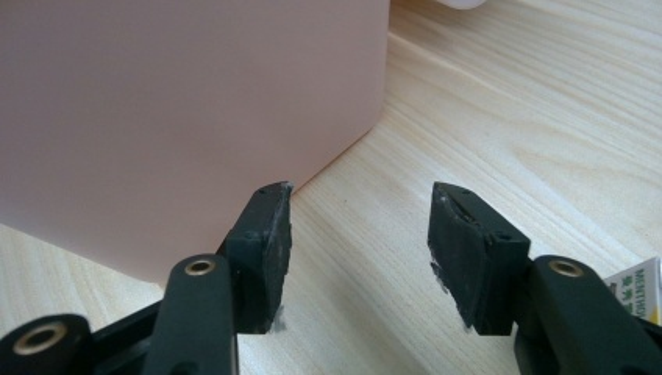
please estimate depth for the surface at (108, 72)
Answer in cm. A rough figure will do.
That's 8 cm.
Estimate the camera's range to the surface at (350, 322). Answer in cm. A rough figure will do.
That's 14 cm.
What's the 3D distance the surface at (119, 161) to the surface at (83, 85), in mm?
It comes to 24 mm.
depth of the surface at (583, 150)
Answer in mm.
163 mm from the camera.
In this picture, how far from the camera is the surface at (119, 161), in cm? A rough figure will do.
It's about 9 cm away.
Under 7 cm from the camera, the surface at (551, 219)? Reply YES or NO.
NO
